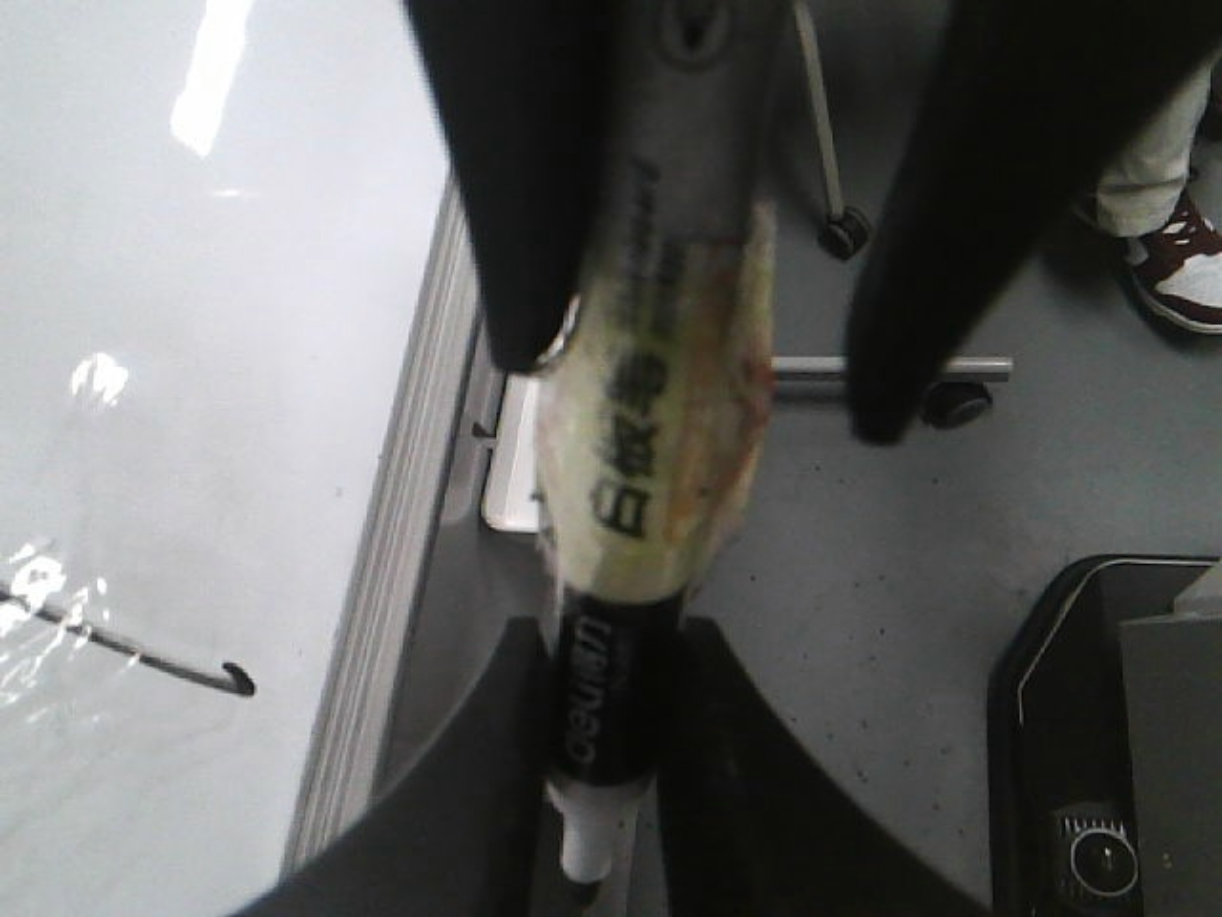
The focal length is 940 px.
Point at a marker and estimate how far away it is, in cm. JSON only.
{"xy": [655, 396], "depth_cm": 8.7}
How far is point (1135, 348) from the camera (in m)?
1.041
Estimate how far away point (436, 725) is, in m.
0.361
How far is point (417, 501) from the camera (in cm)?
26.0
